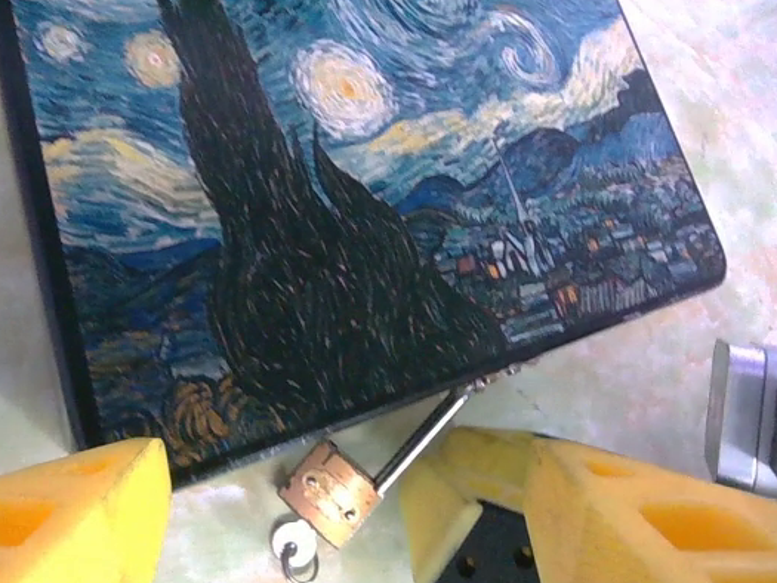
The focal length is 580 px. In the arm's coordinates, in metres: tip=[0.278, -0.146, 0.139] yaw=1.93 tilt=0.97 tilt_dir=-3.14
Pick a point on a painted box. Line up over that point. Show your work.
Painted box: pixel (311, 117)
Where the gripper would land: (256, 442)
Gap right in the image ≈ 0.009 m
Gap up in the image ≈ 0.089 m
Image right, in the arm's axes = (cos(yaw), sin(yaw)) = (cos(1.93), sin(1.93)) = (-0.352, 0.936)
Image up, in the arm's axes = (-sin(yaw), cos(yaw)) = (-0.936, -0.352)
Move = gap right * image right + gap up * image up = 0.009 * (-0.352, 0.936) + 0.089 * (-0.936, -0.352) = (-0.086, -0.023) m
Goal = tip + move = (0.278, -0.146) + (-0.086, -0.023) = (0.192, -0.169) m
Length of the move = sqrt((-0.086)^2 + (-0.023)^2) = 0.089 m
Lined up before moving (within 0.02 m)? 0.089 >= 0.02, so no
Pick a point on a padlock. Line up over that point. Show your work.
Padlock: pixel (332, 491)
Where the gripper would land: (256, 442)
Gap right in the image ≈ 0.055 m
Gap up in the image ≈ -0.012 m
Image right, in the arm's axes = (cos(yaw), sin(yaw)) = (cos(1.93), sin(1.93)) = (-0.352, 0.936)
Image up, in the arm's axes = (-sin(yaw), cos(yaw)) = (-0.936, -0.352)
Move = gap right * image right + gap up * image up = 0.055 * (-0.352, 0.936) + (-0.012) * (-0.936, -0.352) = (-0.008, 0.056) m
Goal = tip + move = (0.278, -0.146) + (-0.008, 0.056) = (0.270, -0.090) m
Length of the move = sqrt((-0.008)^2 + 0.056^2) = 0.057 m
Lined up before moving (within 0.02 m)? 0.057 >= 0.02, so no
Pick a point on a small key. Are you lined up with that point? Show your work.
Small key: pixel (296, 549)
Where the gripper would land: (256, 442)
Gap right in the image ≈ 0.047 m
Gap up in the image ≈ -0.032 m
Image right, in the arm's axes = (cos(yaw), sin(yaw)) = (cos(1.93), sin(1.93)) = (-0.352, 0.936)
Image up, in the arm's axes = (-sin(yaw), cos(yaw)) = (-0.936, -0.352)
Move = gap right * image right + gap up * image up = 0.047 * (-0.352, 0.936) + (-0.032) * (-0.936, -0.352) = (0.013, 0.055) m
Goal = tip + move = (0.278, -0.146) + (0.013, 0.055) = (0.291, -0.091) m
Length of the move = sqrt(0.013^2 + 0.055^2) = 0.057 m
Lined up (within 0.02 m)? 0.057 >= 0.02, so no
